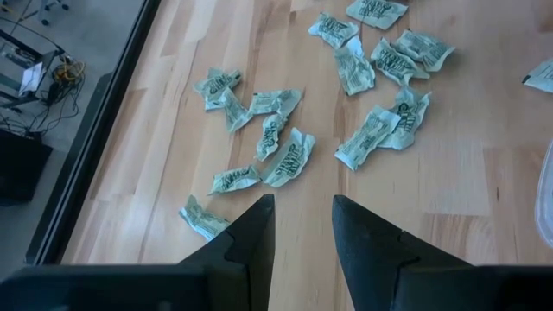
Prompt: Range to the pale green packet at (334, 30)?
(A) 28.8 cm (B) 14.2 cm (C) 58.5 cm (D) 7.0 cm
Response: A

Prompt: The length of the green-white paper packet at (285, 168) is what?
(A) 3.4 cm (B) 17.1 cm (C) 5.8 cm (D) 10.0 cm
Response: C

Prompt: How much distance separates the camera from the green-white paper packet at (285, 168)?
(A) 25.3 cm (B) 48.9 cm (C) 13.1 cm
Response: A

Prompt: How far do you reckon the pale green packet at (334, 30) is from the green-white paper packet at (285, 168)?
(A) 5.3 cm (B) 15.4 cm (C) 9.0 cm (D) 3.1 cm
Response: B

